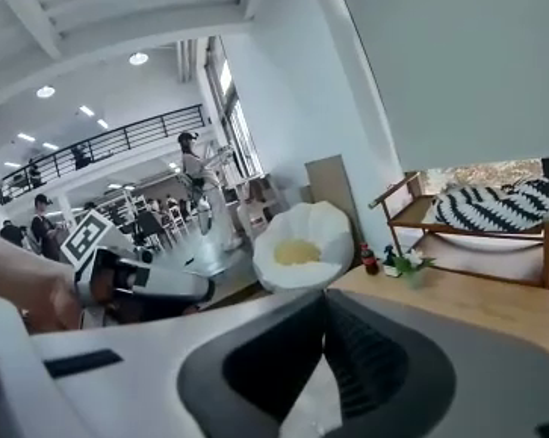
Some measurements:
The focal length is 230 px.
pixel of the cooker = no cooker visible
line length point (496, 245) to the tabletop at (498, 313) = 44.1 centimeters
